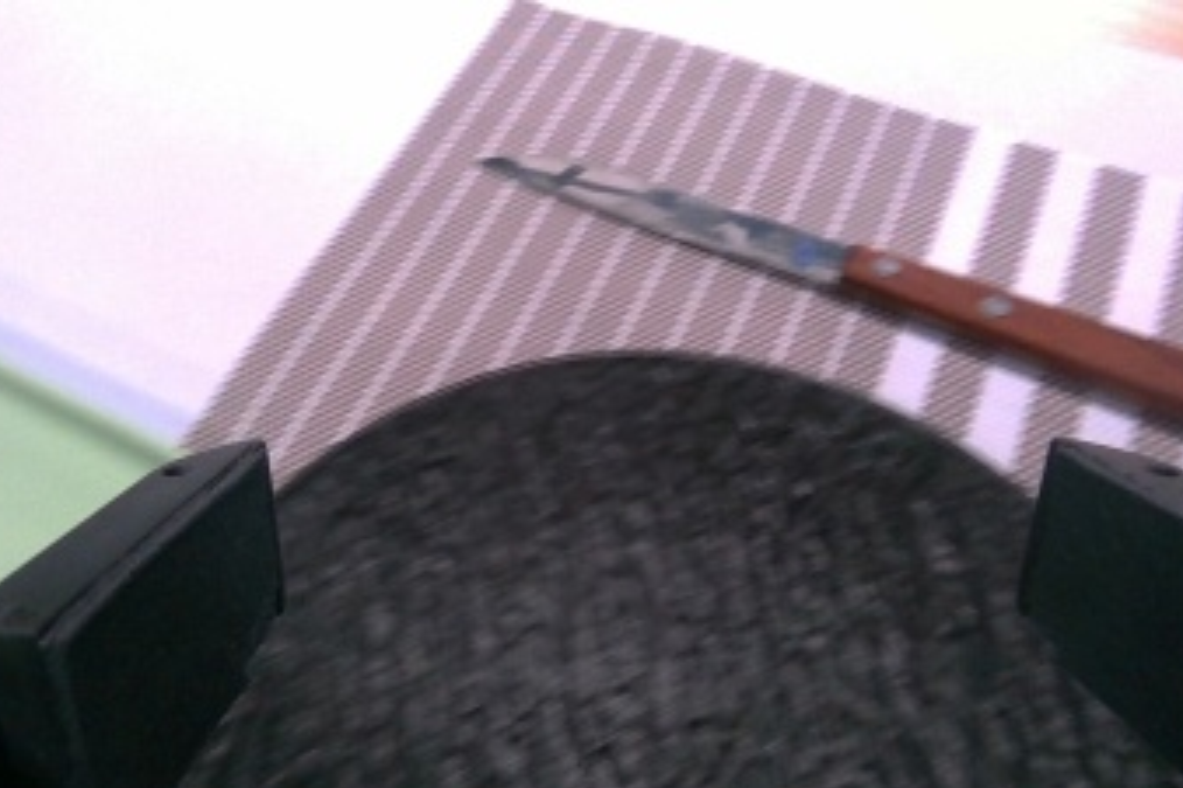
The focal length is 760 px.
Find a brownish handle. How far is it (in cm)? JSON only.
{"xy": [1167, 376], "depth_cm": 16.8}
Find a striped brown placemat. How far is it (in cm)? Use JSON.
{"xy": [470, 278], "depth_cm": 20.5}
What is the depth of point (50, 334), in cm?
20.8
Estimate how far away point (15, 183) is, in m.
0.233
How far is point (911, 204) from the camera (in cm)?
20.4
